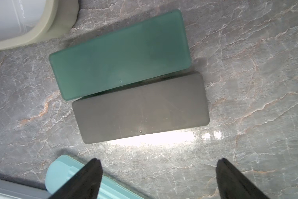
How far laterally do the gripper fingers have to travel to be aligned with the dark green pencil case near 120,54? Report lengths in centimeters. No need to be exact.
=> left by 5
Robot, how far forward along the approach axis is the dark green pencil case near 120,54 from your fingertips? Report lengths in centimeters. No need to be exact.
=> 11
